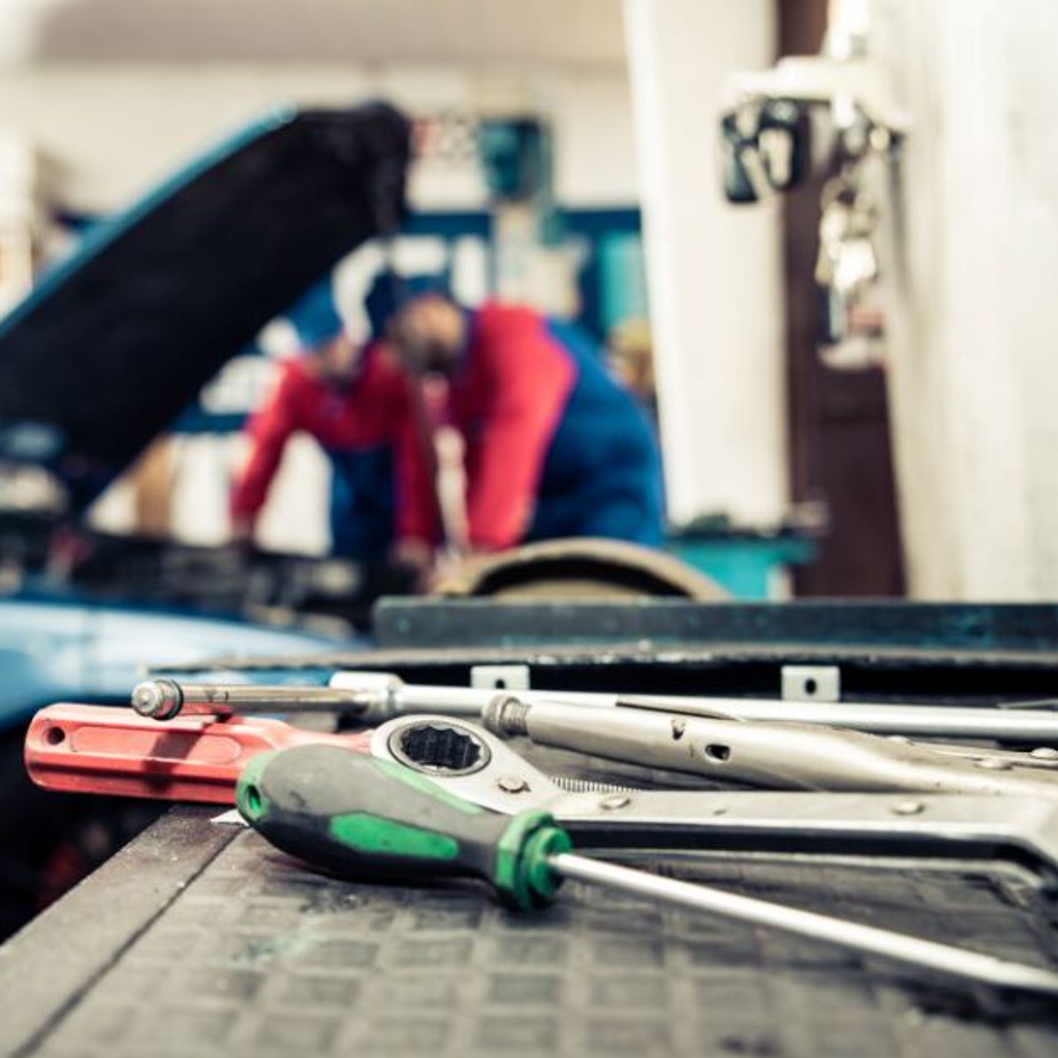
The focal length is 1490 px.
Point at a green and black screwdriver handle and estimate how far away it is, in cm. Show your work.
Location: (396, 822)
Edges: (236, 785), (559, 878)
Span in the image = √((559 − 236)² + (878 − 785)²) = 336 px
True span ≈ 7.9 cm
Distance = focal length × true span / span in the image = 1490 × 7.9 / 336 = 35.0 cm
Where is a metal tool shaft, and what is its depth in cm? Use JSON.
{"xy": [929, 953], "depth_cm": 29.9}
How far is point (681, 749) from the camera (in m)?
0.40
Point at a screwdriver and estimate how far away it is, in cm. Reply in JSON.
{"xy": [540, 860], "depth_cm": 33.2}
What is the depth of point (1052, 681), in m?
0.53
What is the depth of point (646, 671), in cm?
51.4
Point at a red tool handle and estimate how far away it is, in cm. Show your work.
Location: (155, 751)
Edges: (24, 754), (364, 748)
Span in the image = √((364 − 24)² + (754 − 748)²) = 340 px
True span ≈ 9.3 cm
Distance = focal length × true span / span in the image = 1490 × 9.3 / 340 = 40.8 cm
